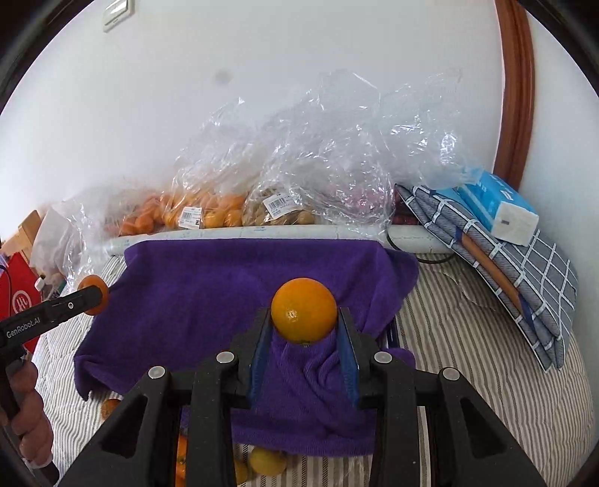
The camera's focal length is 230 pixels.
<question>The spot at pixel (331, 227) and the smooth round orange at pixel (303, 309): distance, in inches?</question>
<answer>7.4</answer>
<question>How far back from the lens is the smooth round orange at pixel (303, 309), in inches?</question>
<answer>4.3</answer>
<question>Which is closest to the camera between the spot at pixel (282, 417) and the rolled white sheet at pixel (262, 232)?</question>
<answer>spot at pixel (282, 417)</answer>
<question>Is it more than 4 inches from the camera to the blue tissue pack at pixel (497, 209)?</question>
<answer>Yes.</answer>
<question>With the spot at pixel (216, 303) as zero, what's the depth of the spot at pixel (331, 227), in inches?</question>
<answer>1.5</answer>
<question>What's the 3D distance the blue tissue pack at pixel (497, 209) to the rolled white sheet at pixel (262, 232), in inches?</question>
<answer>12.3</answer>
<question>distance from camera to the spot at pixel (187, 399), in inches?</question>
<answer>2.4</answer>
